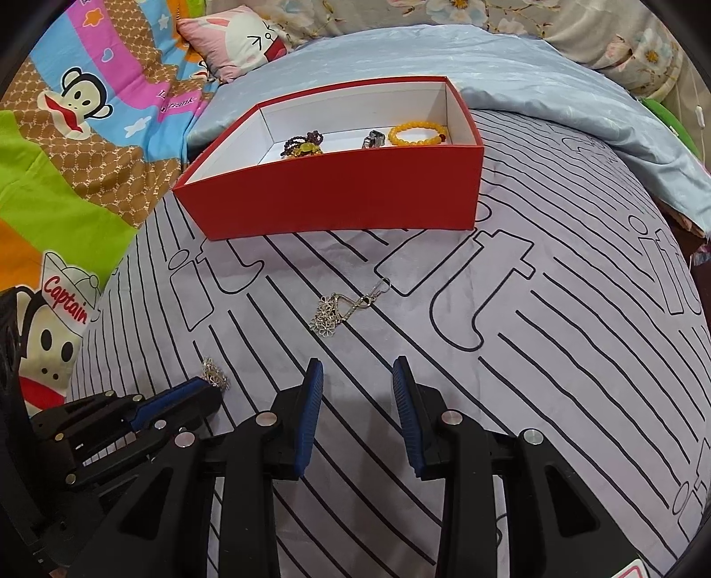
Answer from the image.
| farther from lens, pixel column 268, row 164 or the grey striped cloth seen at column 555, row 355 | pixel column 268, row 164 |
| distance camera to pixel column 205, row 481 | 6.1 cm |
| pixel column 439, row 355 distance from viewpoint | 14.1 cm |
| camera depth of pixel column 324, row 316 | 16.5 cm |
